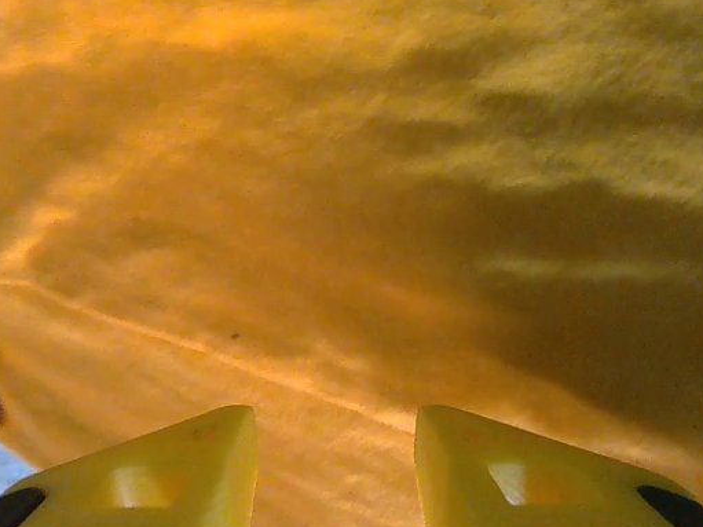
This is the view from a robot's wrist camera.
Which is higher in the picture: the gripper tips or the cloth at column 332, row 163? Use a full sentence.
The cloth at column 332, row 163 is higher in the picture.

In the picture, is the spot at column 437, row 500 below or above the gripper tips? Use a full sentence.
In the picture, the spot at column 437, row 500 is below the gripper tips.

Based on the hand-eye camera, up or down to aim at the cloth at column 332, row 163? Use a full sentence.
In the camera picture, the jaws need to travel toward the cloth at column 332, row 163 by going up.

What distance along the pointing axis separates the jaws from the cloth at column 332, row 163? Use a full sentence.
The approach-axis offset between the TCP and the cloth at column 332, row 163 is 1.2 inches.

